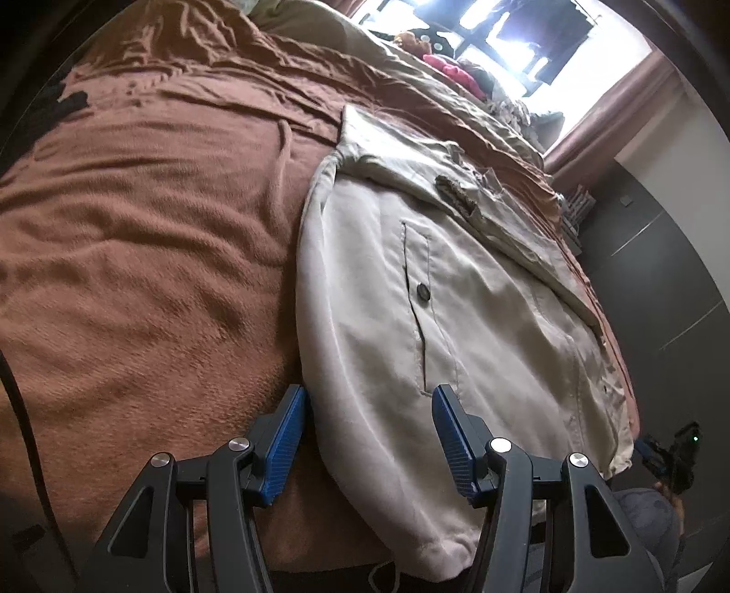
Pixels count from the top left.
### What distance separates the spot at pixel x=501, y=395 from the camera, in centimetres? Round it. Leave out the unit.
18

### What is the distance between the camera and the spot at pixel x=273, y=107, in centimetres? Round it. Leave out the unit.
31

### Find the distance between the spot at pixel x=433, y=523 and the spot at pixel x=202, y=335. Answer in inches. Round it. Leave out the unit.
6

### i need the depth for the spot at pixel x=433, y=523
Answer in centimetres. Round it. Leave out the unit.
10

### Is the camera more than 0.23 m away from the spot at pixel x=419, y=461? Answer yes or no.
No

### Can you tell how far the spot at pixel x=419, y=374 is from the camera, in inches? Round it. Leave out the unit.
6

